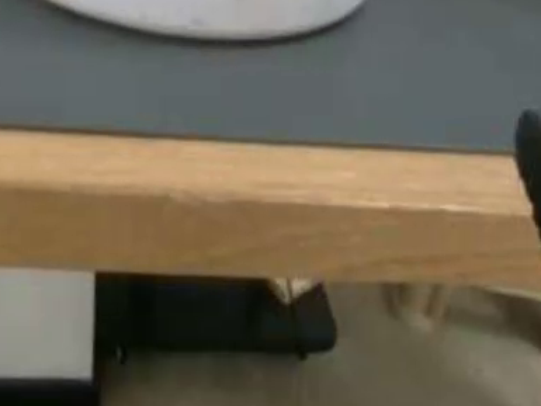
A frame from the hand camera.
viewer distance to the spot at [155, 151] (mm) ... 228
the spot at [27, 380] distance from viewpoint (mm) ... 1079
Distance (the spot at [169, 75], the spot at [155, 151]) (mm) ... 37
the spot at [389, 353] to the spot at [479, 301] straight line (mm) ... 278
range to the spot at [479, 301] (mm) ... 1532
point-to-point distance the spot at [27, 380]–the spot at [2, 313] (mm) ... 104
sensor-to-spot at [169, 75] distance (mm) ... 257
